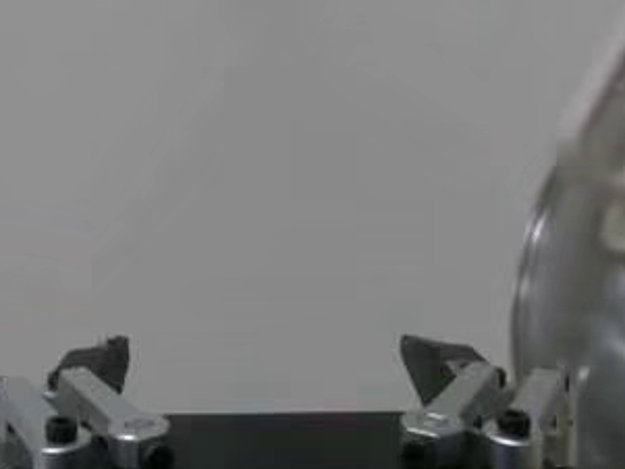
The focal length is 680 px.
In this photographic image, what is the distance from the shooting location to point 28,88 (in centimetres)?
56.6

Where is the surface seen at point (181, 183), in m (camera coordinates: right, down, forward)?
(-0.116, -0.045, 0.588)

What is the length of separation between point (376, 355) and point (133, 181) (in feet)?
0.87

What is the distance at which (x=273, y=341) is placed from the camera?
0.61 m

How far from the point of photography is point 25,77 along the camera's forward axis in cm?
56.5

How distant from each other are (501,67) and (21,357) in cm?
49.3

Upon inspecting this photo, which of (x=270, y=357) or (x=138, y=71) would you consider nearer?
(x=138, y=71)

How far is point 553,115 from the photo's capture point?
605 mm

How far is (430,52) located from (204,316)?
0.989ft

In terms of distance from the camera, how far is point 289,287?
1.995ft

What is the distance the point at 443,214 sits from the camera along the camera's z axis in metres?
0.61

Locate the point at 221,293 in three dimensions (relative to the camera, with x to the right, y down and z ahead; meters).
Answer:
(-0.082, 0.052, 0.603)

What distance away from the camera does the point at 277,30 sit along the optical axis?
0.58 metres

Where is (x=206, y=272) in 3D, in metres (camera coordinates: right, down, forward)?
(-0.095, 0.033, 0.600)

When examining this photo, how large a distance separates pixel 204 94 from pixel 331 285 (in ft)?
0.66

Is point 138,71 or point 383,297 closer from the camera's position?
point 138,71

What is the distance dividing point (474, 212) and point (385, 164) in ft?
0.29

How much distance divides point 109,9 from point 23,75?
0.10 m

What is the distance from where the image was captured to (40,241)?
0.58 m

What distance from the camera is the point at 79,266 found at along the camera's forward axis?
0.59 m
